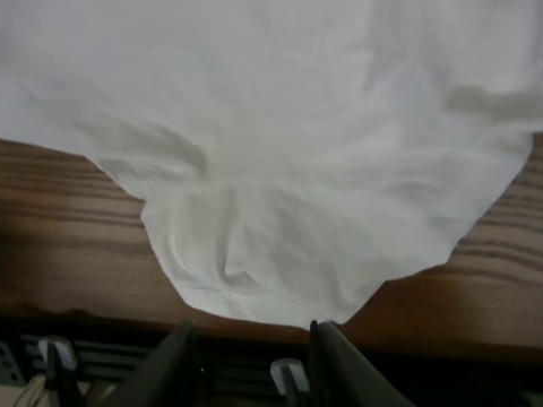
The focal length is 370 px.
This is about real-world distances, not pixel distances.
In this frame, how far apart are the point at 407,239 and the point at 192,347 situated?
0.599 ft

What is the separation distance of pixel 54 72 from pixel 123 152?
6.1cm

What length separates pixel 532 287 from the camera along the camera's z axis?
0.855ft

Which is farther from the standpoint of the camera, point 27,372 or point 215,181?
point 27,372

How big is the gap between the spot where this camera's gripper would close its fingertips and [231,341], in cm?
23.9

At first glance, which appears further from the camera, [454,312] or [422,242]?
[454,312]

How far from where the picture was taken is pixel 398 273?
0.254 m

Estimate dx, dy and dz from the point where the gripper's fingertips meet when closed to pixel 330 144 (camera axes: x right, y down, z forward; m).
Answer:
(0.038, -0.070, 0.126)

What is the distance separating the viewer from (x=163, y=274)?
288 mm

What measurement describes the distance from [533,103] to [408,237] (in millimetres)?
99

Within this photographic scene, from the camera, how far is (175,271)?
266 mm

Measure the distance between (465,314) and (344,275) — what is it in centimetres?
10.2

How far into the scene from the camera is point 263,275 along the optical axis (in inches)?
10.01

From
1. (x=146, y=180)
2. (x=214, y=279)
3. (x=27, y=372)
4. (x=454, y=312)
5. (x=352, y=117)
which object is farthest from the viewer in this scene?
(x=27, y=372)

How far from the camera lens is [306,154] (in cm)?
22.6

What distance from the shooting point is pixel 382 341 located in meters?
0.301

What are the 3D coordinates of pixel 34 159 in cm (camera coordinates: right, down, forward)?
(-16.5, -3.0, 25.0)

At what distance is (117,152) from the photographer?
0.754ft

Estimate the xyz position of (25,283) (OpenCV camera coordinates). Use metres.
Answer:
(-0.214, 0.069, 0.310)

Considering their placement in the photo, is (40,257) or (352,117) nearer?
(352,117)

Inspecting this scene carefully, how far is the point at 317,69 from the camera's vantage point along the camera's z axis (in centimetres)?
20.2

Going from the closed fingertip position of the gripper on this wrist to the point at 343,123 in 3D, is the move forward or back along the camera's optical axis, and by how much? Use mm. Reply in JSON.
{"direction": "forward", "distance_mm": 119}

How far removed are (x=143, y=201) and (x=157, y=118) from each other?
0.065m

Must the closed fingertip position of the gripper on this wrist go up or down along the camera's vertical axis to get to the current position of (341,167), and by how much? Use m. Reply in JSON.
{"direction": "up", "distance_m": 0.056}

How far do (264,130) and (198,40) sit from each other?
6.2 cm

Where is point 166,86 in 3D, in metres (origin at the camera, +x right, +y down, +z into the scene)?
(-0.062, -0.069, 0.214)

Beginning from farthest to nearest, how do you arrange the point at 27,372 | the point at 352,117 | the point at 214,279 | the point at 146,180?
the point at 27,372 → the point at 214,279 → the point at 146,180 → the point at 352,117
